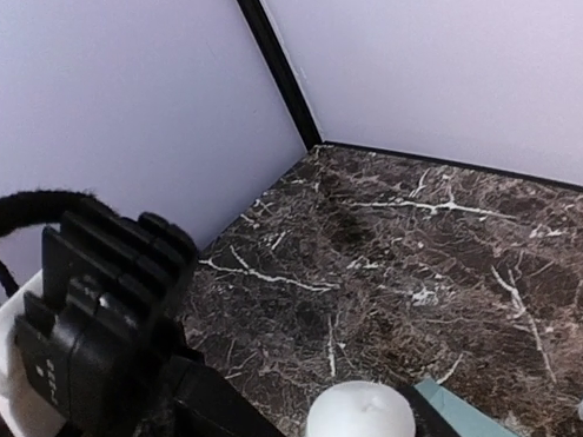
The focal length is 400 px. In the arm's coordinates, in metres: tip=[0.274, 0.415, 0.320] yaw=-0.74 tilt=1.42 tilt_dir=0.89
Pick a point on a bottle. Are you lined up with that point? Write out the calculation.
Bottle: at (359, 432)
Spot straight below the gripper: (281, 403)
Gap right in the image ~ 0.022 m
Gap up in the image ~ -0.018 m
Image right, in the arm's axes = (cos(yaw), sin(yaw)) = (cos(-0.74), sin(-0.74)) = (0.738, -0.674)
Image up, in the arm's axes = (-sin(yaw), cos(yaw)) = (0.674, 0.738)
Move = gap right * image right + gap up * image up = 0.022 * (0.738, -0.674) + (-0.018) * (0.674, 0.738) = (0.004, -0.028) m
New position = tip + move = (0.274, 0.415) + (0.004, -0.028) = (0.278, 0.387) m
Distance to move = sqrt(0.004**2 + (-0.028)**2) = 0.028 m
Lined up (within 0.02 m)? 0.028 >= 0.02, so no
